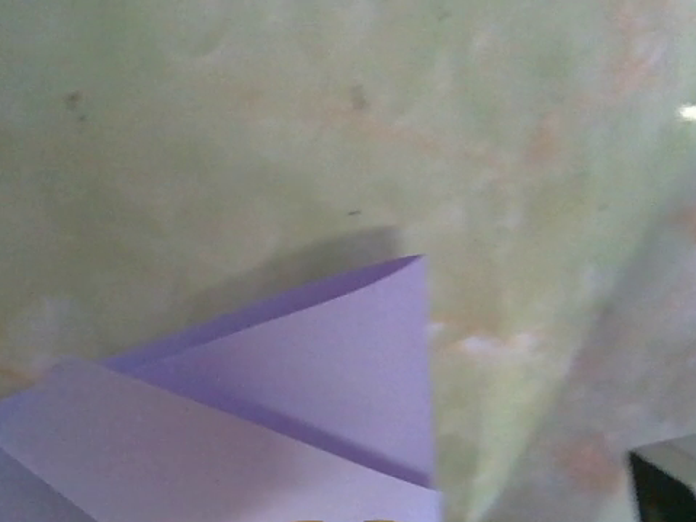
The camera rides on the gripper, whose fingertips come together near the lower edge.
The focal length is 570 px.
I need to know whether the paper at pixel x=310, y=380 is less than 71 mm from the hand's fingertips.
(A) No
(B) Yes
(B)
